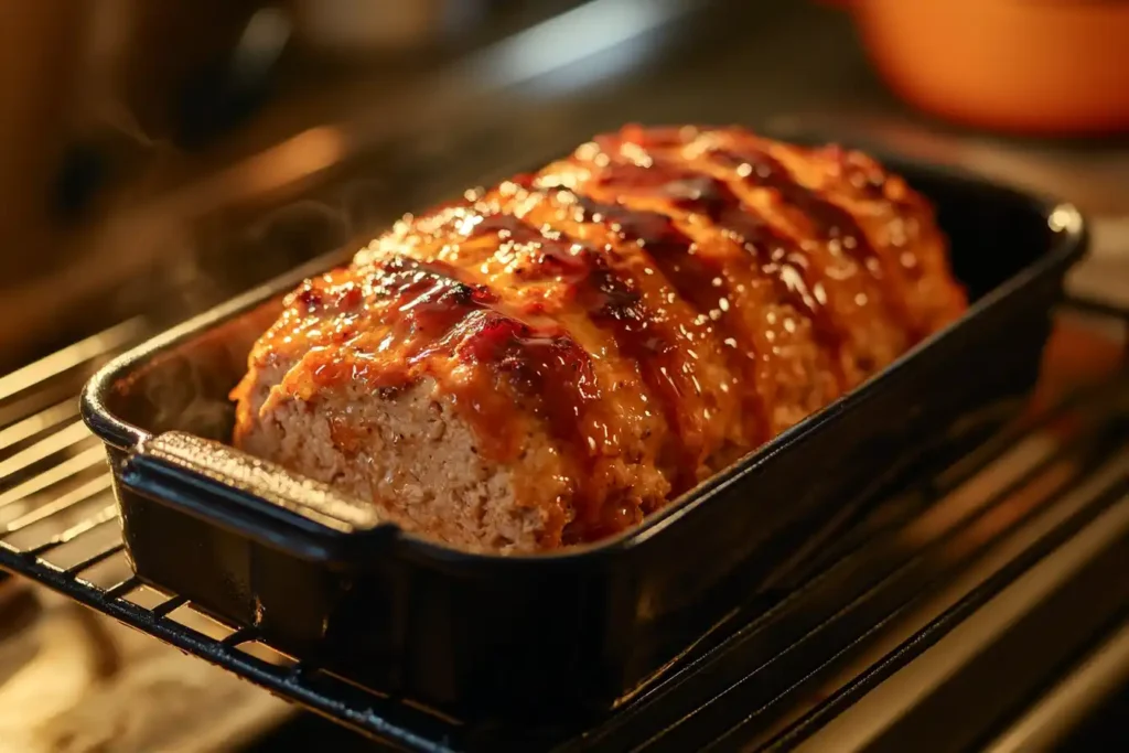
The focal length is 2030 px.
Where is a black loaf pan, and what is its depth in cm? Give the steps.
Pixel: (570, 593)
Edges: (143, 579), (1031, 383)
Size in pixels = √((1031 − 143)² + (579 − 383)²) = 909 px
True size ≈ 20.9 cm
Distance from the camera = focal length × true size / size in pixels = 2030 × 20.9 / 909 = 46.7 cm
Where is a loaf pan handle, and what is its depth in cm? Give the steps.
Pixel: (257, 499)
Edges: (129, 456), (390, 547)
Size in pixels = √((390 − 129)² + (547 − 456)²) = 276 px
True size ≈ 6.0 cm
Distance from the camera = focal length × true size / size in pixels = 2030 × 6.0 / 276 = 44.1 cm
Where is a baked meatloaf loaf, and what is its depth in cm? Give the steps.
Pixel: (594, 335)
Edges: (238, 442), (938, 234)
Size in pixels = √((938 − 238)² + (442 − 234)²) = 730 px
True size ≈ 18.4 cm
Distance from the camera = focal length × true size / size in pixels = 2030 × 18.4 / 730 = 51.2 cm
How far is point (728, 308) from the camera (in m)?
0.531
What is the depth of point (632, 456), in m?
0.491
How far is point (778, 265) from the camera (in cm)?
55.3
